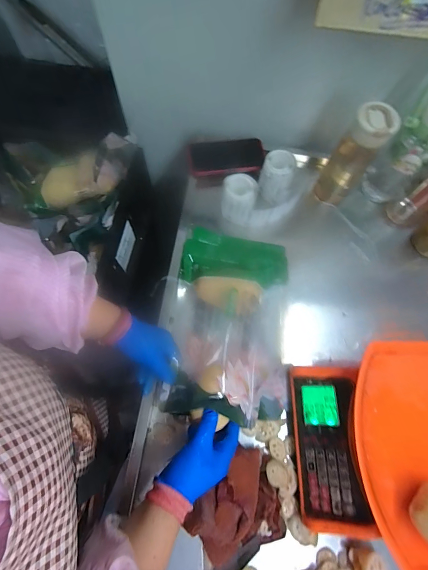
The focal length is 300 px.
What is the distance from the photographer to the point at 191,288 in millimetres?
567

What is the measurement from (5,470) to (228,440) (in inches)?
12.31

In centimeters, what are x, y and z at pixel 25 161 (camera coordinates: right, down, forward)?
(-45.3, -29.9, 72.7)

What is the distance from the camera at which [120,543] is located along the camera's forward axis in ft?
1.073

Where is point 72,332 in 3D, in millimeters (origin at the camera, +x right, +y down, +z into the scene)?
(-188, 63, 402)

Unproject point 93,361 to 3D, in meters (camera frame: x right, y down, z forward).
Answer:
(-0.473, 0.301, 1.190)

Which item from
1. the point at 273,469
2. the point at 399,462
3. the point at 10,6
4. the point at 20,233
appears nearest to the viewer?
the point at 20,233

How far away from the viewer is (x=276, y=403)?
515 millimetres

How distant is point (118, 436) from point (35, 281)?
1025 millimetres

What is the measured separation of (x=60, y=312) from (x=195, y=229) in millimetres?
311

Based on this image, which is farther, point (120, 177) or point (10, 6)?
point (10, 6)

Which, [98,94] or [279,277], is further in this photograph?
[98,94]

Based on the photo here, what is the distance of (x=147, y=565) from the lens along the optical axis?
0.326 meters

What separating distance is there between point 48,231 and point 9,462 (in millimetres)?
539

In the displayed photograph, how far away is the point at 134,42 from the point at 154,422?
32.81 inches

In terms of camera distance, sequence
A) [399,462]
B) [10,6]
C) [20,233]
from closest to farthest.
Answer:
[20,233]
[399,462]
[10,6]

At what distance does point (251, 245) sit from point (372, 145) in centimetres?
27.1

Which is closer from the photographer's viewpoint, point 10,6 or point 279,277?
point 279,277

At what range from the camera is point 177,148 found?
0.861 meters

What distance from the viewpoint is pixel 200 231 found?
0.610m

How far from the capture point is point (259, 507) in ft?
1.526

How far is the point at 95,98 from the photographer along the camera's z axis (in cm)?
103.2

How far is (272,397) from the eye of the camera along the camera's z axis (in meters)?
0.518
